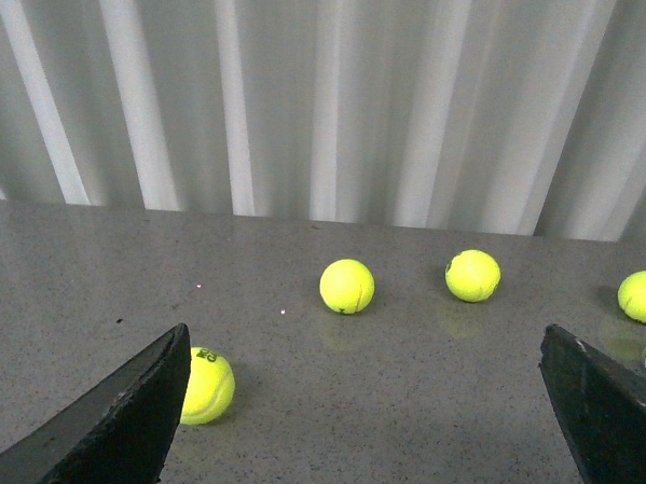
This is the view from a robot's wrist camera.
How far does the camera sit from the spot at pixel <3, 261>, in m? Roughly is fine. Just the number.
0.59
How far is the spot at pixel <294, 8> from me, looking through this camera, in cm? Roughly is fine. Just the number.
59
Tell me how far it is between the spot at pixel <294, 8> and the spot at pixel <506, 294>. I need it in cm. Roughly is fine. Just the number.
49
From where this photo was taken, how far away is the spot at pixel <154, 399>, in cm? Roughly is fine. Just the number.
8
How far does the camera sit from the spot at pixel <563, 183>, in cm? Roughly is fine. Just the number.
72
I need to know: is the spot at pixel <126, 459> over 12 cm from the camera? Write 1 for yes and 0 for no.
0
